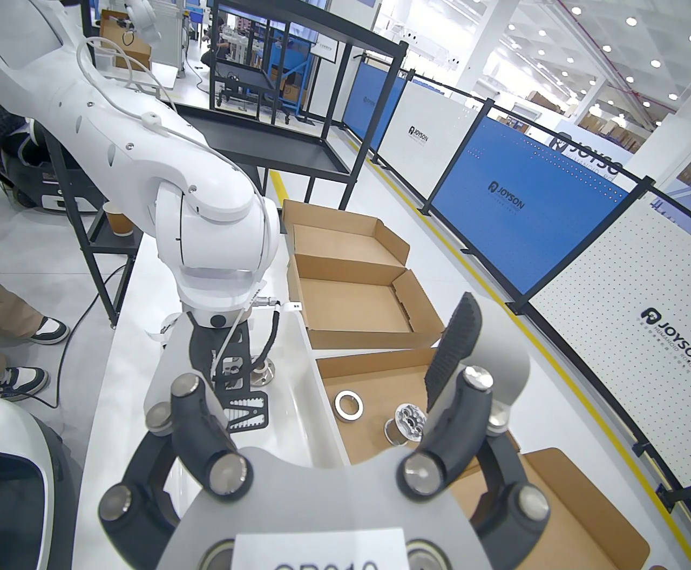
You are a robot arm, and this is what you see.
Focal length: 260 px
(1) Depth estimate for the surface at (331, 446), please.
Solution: 12.0 in.
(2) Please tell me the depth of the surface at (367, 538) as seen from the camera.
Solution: 1.9 in.
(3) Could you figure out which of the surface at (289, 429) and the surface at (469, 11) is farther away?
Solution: The surface at (469, 11).
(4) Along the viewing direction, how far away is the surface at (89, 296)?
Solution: 38.4 in.
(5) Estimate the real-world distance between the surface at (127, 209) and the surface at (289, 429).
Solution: 13.2 in.
